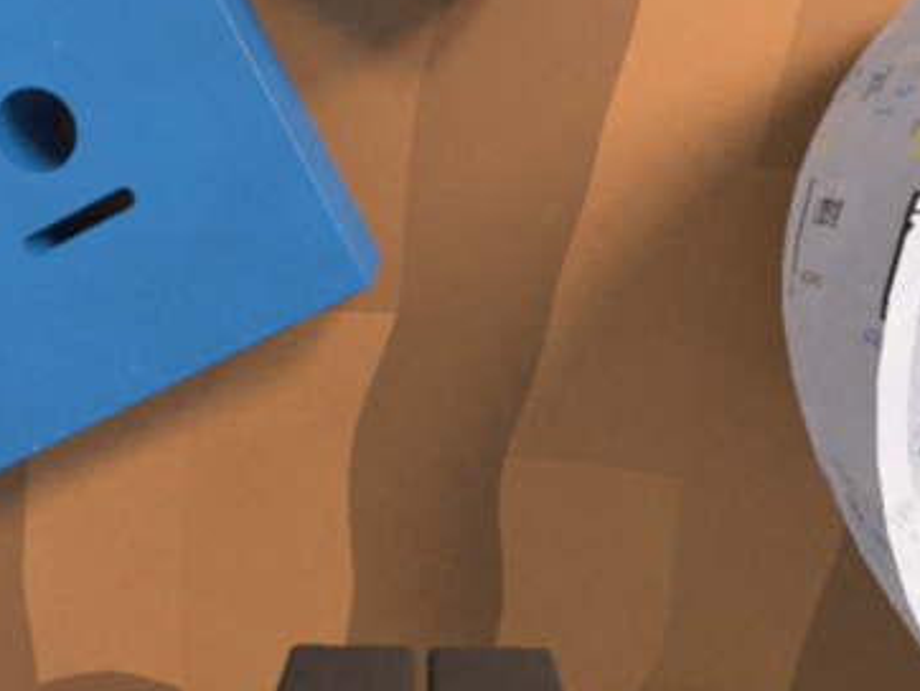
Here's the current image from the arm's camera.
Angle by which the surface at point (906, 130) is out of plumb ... 2°
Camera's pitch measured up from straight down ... 14°
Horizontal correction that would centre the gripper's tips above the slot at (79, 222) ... 9 cm
